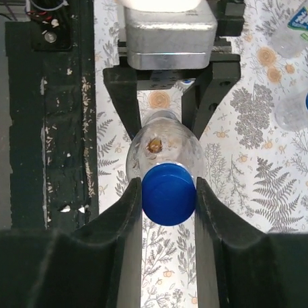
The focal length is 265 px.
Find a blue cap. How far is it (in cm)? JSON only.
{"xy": [168, 197], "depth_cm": 13.1}
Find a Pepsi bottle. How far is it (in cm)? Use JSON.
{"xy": [161, 143], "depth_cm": 18.4}
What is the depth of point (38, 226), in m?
0.436
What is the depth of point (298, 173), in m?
0.514
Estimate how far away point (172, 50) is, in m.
0.125
